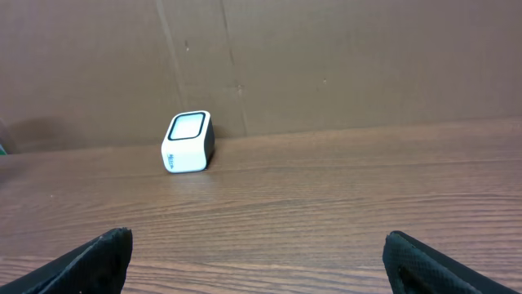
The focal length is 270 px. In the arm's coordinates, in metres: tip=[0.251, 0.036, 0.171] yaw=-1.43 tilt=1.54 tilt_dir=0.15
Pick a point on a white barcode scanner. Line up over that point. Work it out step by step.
White barcode scanner: at (188, 146)
Where the gripper would land: below the picture
Gap right in the picture ≈ -0.162 m
Gap up in the picture ≈ 0.383 m
Picture right, in the arm's axes = (cos(yaw), sin(yaw)) = (cos(-1.43), sin(-1.43)) = (0.140, -0.990)
Picture up, in the arm's axes = (-sin(yaw), cos(yaw)) = (0.990, 0.140)
Move = gap right · picture right + gap up · picture up = -0.162 · (0.140, -0.990) + 0.383 · (0.990, 0.140) = (0.356, 0.214) m
New position = tip + move = (0.251, 0.036) + (0.356, 0.214) = (0.607, 0.250) m
Length of the move = √(0.356² + 0.214²) = 0.415 m
Lined up before moving (within 0.02 m)? 0.415 ≥ 0.02, so no
